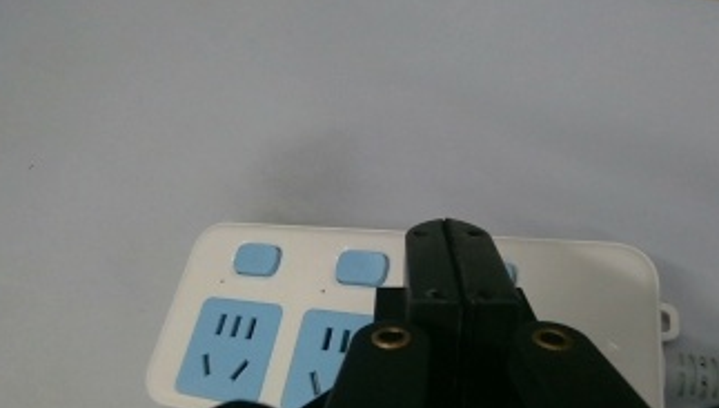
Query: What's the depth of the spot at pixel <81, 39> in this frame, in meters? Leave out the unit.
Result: 0.367
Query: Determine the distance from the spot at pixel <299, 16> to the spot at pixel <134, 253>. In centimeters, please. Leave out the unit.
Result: 16.1
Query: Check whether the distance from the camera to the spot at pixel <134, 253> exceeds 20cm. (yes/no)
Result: yes
